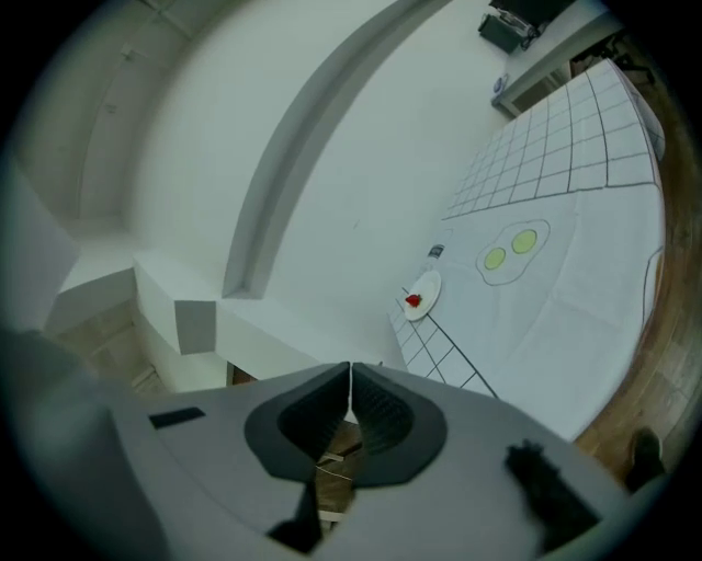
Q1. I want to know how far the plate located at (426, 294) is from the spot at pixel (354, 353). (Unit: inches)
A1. about 21.5 in

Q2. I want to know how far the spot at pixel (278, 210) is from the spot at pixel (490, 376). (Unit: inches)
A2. about 33.4 in

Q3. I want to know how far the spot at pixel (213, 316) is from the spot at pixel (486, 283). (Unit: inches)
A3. about 40.5 in

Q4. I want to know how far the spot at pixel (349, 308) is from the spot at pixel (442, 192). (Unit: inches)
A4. about 25.4 in

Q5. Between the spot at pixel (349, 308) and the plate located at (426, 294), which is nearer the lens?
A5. the plate located at (426, 294)

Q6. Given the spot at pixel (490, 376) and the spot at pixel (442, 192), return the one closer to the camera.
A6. the spot at pixel (490, 376)

